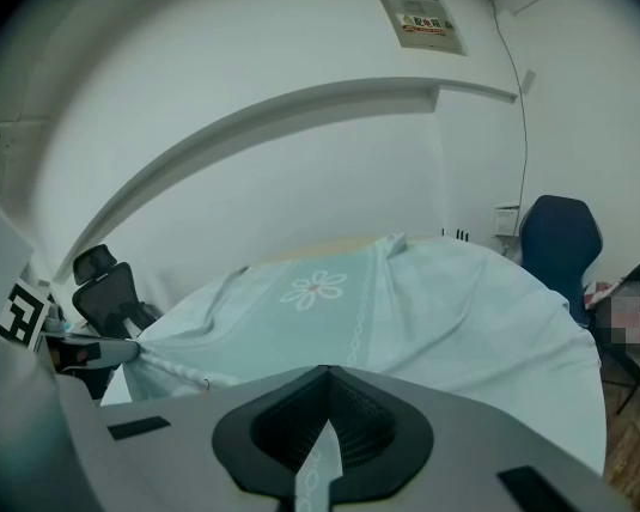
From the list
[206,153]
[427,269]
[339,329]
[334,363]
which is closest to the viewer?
[334,363]

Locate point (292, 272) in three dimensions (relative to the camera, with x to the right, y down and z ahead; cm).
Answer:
(-8.1, 4.7, 52.9)

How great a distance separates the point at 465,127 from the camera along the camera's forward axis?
754mm

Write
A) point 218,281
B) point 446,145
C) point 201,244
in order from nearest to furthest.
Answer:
1. point 218,281
2. point 446,145
3. point 201,244

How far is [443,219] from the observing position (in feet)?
3.361

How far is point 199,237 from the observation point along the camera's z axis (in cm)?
112.4

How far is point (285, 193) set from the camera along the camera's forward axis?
1025 mm

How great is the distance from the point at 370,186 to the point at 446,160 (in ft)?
1.660

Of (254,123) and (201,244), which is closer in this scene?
(254,123)

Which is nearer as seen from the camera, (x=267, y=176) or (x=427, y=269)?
(x=427, y=269)

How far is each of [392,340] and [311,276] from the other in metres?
0.284

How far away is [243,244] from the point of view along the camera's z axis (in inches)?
44.61

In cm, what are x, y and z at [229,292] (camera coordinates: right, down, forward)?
(-28.4, 10.9, 52.9)

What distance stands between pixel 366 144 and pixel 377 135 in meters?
0.080

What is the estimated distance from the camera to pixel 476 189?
0.875 metres

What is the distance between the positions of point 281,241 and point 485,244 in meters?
1.385

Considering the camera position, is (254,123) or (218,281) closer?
(218,281)

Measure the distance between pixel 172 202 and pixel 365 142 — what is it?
1270 millimetres

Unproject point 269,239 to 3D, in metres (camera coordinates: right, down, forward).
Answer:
(-0.312, -0.102, 1.117)

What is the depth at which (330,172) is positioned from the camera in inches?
38.59

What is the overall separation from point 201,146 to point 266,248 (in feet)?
2.484

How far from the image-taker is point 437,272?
318mm

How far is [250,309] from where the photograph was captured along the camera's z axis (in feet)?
1.297
